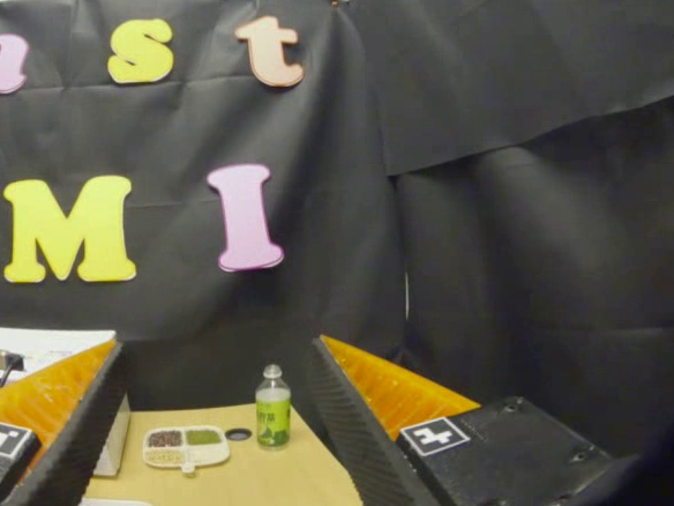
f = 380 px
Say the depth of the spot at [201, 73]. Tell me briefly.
The spot at [201, 73] is at a depth of 0.803 metres.

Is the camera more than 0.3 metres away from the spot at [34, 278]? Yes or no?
Yes.

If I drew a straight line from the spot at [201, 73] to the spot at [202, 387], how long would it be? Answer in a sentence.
The 3D distance between the spot at [201, 73] and the spot at [202, 387] comes to 0.914 metres.

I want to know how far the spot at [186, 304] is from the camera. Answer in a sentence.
As far as I can tell, the spot at [186, 304] is 0.782 metres from the camera.

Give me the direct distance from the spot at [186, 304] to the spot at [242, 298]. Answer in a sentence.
From the spot at [186, 304] to the spot at [242, 298] it is 0.135 metres.

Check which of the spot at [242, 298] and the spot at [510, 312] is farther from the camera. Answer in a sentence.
In this photo, of the spot at [242, 298] and the spot at [510, 312], the more distant one is the spot at [242, 298].

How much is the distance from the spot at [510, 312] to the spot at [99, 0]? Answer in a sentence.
The distance separating the spot at [510, 312] and the spot at [99, 0] is roughly 1.402 metres.

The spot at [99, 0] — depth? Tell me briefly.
The camera depth at the spot at [99, 0] is 0.656 metres.

